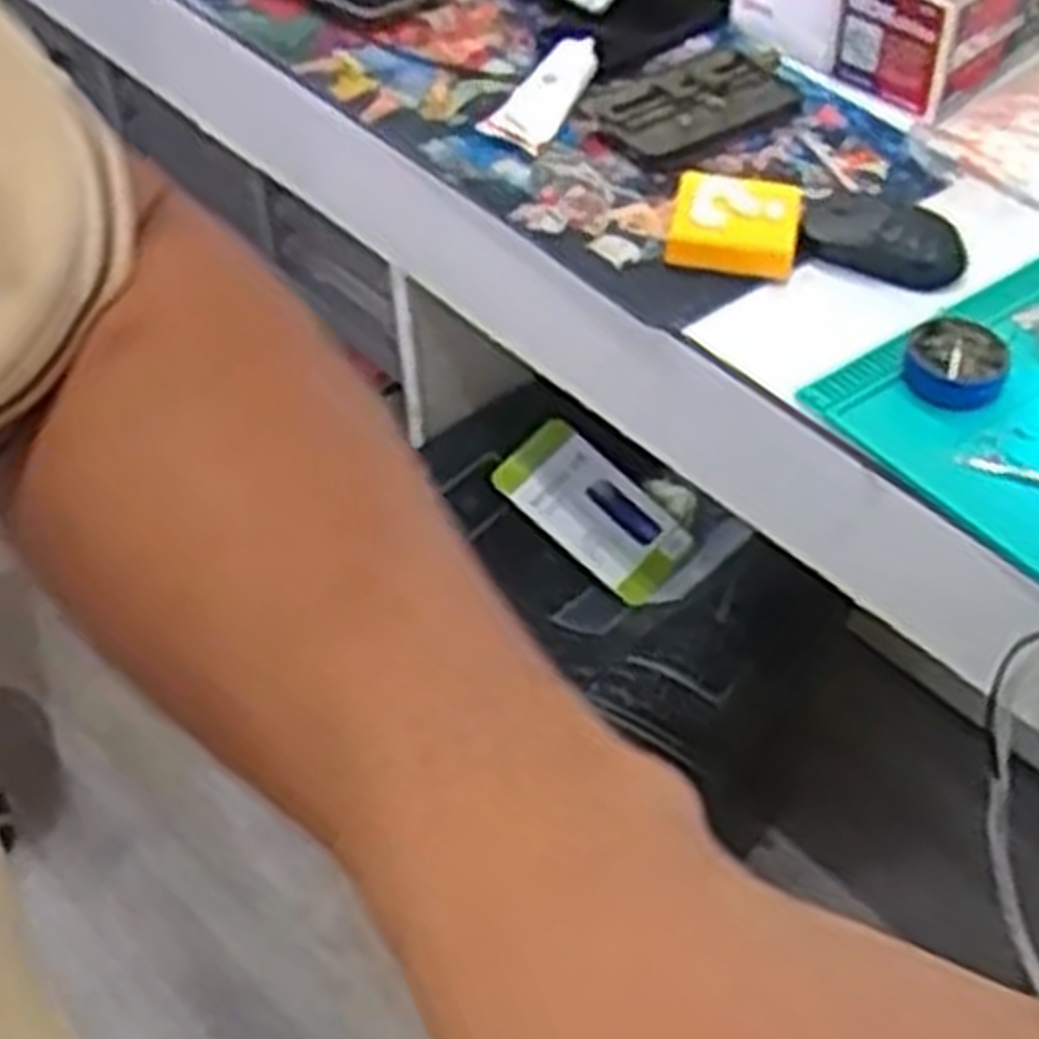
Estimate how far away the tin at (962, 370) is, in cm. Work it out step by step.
Edge pixels: (901, 363), (1009, 363)
True size ≈ 6.4 cm
Size in pixels = 1009 − 901 = 108 px
Focal length ≈ 1490 px
Distance = focal length × true size / size in pixels = 1490 × 6.4 / 108 = 88.3 cm
